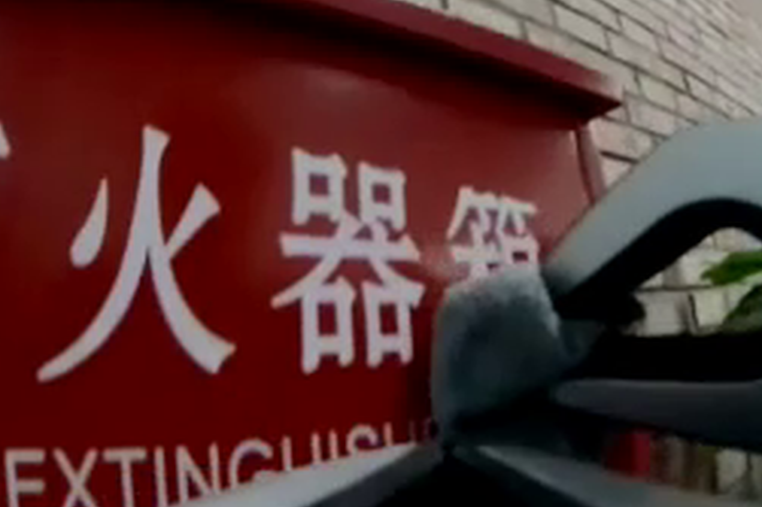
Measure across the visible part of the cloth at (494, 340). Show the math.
Real span ≈ 3.8 cm
Edge pixels: (464, 281), (524, 397)
Span in pixels = √((524 − 464)² + (397 − 281)²) = 131 px
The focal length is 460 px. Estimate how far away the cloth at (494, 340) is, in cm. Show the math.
Depth = focal length × real span / span in pixels = 460 × 3.8 / 131 = 13.3 cm
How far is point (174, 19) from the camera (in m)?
0.13
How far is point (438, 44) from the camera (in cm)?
17.1
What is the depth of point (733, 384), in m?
0.10
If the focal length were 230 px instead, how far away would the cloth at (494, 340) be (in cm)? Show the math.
Depth = focal length × real span / span in pixels = 230 × 3.8 / 131 = 6.7 cm
